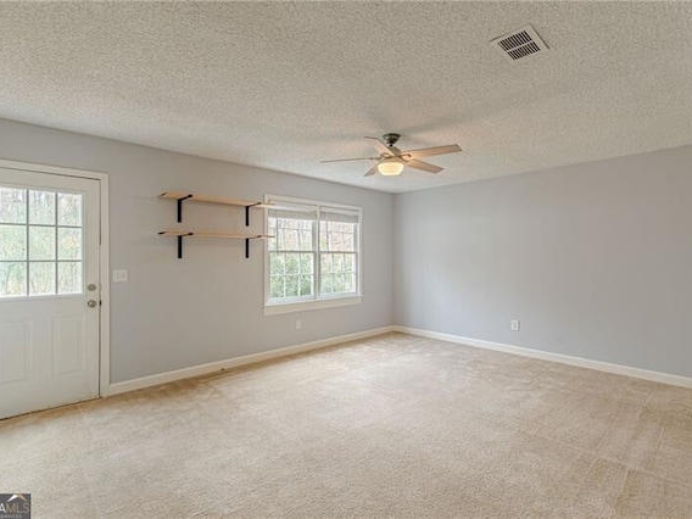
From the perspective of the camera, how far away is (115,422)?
3105 millimetres

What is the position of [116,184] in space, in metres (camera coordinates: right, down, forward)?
(-2.33, -0.76, 3.78)

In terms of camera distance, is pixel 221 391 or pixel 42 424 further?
pixel 221 391

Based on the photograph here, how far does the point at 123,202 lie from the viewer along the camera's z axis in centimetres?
382

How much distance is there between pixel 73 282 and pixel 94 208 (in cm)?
73

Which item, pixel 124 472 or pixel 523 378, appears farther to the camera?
pixel 523 378

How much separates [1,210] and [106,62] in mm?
1911

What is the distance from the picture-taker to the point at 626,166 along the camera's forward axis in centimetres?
434

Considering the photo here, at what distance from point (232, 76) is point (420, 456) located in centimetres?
286

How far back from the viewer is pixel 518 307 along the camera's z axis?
17.3ft

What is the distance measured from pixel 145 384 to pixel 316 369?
184 cm

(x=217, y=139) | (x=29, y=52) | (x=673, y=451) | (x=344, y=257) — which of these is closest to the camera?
(x=29, y=52)

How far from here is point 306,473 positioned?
2364mm

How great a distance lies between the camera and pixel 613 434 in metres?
2.87

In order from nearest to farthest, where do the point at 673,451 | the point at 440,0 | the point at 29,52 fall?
the point at 440,0 < the point at 29,52 < the point at 673,451

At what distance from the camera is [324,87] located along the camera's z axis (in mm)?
2615

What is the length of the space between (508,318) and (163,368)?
453 centimetres

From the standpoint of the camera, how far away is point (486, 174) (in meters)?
5.32

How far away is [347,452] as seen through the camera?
2.62 metres

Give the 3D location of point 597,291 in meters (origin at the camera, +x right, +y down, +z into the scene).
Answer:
(3.08, 0.40, 4.58)

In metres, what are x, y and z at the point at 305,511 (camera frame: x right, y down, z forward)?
(-0.22, 1.36, 2.02)

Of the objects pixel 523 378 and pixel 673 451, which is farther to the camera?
pixel 523 378

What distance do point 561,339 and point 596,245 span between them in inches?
50.2
